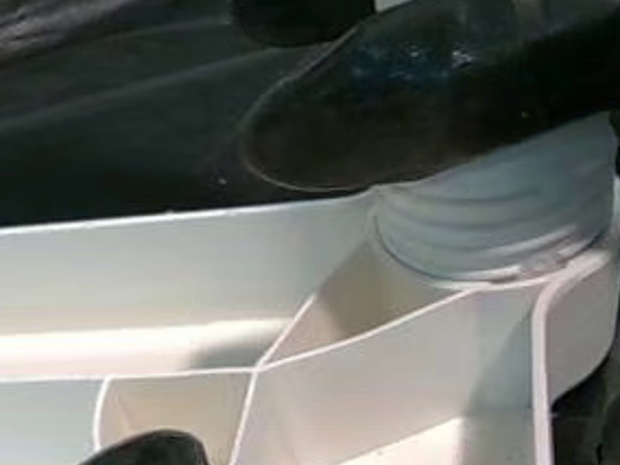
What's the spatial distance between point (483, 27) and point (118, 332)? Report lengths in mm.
They're about 117 mm apart.
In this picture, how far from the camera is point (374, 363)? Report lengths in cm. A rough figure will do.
Depth: 16 cm.
